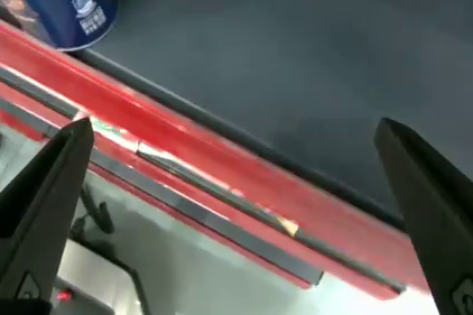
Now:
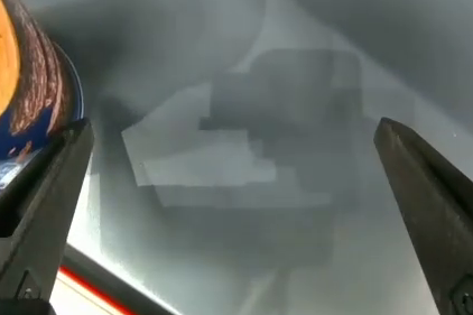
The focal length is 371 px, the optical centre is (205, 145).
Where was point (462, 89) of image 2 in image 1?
out of view
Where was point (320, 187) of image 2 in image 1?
[262, 24]
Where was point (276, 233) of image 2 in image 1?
[237, 51]
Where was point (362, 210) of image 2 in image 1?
[292, 35]
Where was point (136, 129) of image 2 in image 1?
[146, 2]
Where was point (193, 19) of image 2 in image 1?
out of view
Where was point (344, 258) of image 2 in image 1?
[283, 63]
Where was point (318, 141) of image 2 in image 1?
out of view
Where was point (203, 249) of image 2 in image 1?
[192, 61]
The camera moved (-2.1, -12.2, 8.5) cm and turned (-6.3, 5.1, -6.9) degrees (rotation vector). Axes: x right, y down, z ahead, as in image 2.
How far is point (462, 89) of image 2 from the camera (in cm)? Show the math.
Same point in image 1: out of view, so can't triangulate
Depth by eye ≈ 17.4 cm
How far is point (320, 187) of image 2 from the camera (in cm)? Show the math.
Same point in image 1: (262, 24)
Lens distortion: small
Corrected for the turn = (262, 24) rotated by (6.3, -5.1, 6.9) degrees = (247, -15)
Parallax in y = -15 - 187 = -202 px
Pixels from centre = -15 - 145 = -160 px
Depth = (focal length * move down - pixels from centre * move ahead) / parallax = (371 * (-12.2) - (-160) * 8.5) / (-202) = (-4526.2 - (-1360)) / (-202) = -3166.2 / (-202) = 15.7 cm
